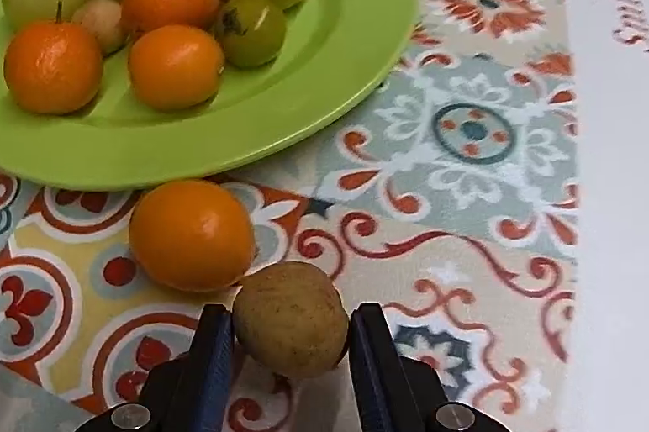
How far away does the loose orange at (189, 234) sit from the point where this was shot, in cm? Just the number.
13.6
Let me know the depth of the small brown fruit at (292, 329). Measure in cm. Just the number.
10.6
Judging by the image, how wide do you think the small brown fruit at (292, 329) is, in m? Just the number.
0.025
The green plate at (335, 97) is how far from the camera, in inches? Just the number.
6.8
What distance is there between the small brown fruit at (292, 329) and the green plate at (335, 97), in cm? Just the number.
9.0
